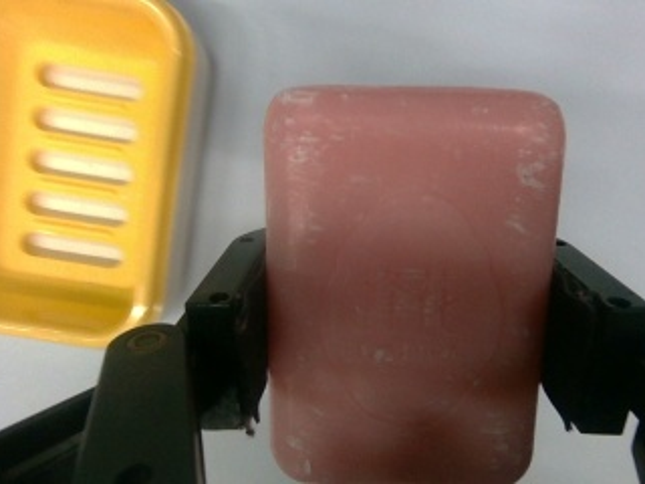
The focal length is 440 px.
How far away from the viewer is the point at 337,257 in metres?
0.066

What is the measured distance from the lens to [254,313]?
7.3 centimetres

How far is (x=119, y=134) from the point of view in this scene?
184 mm

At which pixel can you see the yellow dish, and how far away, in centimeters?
(37, 172), 18.6 centimeters

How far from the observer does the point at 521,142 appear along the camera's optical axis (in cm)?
6.2

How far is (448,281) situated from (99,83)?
0.174 meters

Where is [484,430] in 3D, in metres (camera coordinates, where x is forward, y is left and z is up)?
(0.070, -0.027, -0.031)

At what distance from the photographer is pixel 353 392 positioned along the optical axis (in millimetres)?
71

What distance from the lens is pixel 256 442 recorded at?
0.209 metres

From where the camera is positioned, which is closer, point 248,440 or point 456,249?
point 456,249

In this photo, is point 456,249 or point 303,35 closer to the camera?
point 456,249

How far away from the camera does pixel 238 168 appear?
0.638 ft

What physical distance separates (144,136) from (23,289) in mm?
79

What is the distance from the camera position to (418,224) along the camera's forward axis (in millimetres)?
64

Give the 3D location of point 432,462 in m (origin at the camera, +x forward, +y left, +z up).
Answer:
(0.071, -0.018, -0.037)

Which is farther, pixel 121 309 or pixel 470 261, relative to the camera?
pixel 121 309

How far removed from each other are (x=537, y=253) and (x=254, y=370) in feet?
0.160

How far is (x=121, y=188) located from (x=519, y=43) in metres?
0.180
